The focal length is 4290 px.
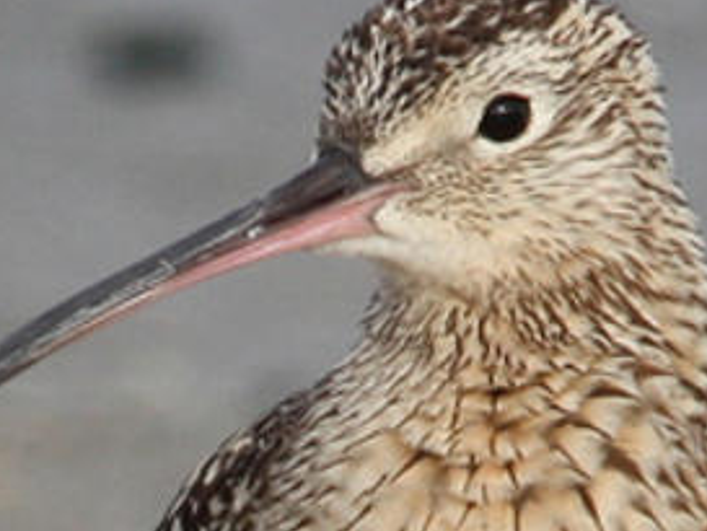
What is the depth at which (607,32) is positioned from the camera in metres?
4.97

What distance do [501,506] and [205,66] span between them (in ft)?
18.5

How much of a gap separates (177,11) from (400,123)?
590cm

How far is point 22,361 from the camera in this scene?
497cm

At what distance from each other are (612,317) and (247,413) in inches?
128

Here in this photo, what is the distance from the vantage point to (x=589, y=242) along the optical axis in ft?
16.3

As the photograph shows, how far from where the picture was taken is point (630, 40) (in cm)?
501

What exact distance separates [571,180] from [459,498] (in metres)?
0.39

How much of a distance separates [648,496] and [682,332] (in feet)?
0.90

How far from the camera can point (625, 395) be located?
495 cm

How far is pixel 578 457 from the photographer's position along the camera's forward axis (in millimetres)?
4869

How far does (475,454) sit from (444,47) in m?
0.46

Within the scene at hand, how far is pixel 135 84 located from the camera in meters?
10.3

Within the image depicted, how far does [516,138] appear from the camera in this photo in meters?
4.86

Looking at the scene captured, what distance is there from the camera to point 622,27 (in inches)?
197

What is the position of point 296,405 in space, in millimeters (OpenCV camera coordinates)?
(-71, 173, 5316)

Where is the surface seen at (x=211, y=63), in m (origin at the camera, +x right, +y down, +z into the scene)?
(-0.35, -0.49, 10.40)

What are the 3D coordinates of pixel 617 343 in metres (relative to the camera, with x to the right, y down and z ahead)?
(0.31, 0.09, 4.99)
